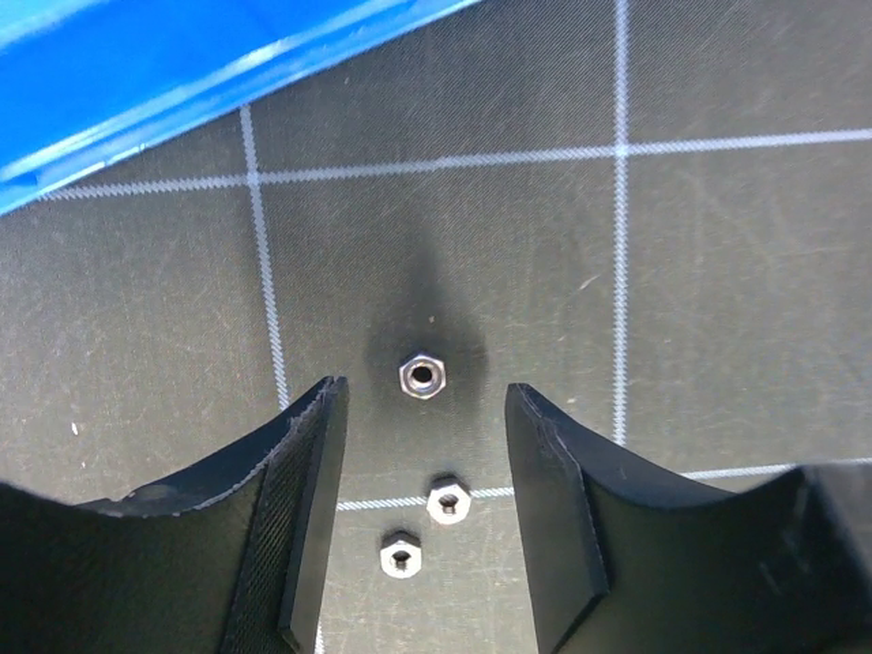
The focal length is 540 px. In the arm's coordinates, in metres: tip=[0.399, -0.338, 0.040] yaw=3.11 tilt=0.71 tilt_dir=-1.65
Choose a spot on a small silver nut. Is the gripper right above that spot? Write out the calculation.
Small silver nut: pixel (423, 374)
Going straight down, the gripper lands at: (423, 375)
Error right in the image ≈ 0.000 m
Error up in the image ≈ 0.000 m
Image right, in the arm's axes = (cos(yaw), sin(yaw)) = (cos(3.11), sin(3.11)) = (-1.000, 0.032)
Image up, in the arm's axes = (-sin(yaw), cos(yaw)) = (-0.032, -1.000)
Move = error right × image right + error up × image up = 0.000 × (-1.000, 0.032) + 0.000 × (-0.032, -1.000) = (0.000, 0.000) m
Target = tip + move = (0.399, -0.338) + (0.000, 0.000) = (0.399, -0.338) m
Distance to move = √(0.000² + 0.000²) = 0.000 m
Lined up (within 0.02 m)? 0.000 < 0.02, so yes
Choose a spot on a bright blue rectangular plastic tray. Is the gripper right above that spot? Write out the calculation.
Bright blue rectangular plastic tray: pixel (104, 78)
Going straight down, the gripper lands at: (423, 375)
Error right in the image ≈ -0.088 m
Error up in the image ≈ 0.086 m
Image right, in the arm's axes = (cos(yaw), sin(yaw)) = (cos(3.11), sin(3.11)) = (-1.000, 0.032)
Image up, in the arm's axes = (-sin(yaw), cos(yaw)) = (-0.032, -1.000)
Move = error right × image right + error up × image up = -0.088 × (-1.000, 0.032) + 0.086 × (-0.032, -1.000) = (0.085, -0.089) m
Target = tip + move = (0.399, -0.338) + (0.085, -0.089) = (0.484, -0.427) m
Distance to move = √(0.085² + (-0.089)²) = 0.123 m
Lined up (within 0.02 m)? 0.123 ≥ 0.02, so no
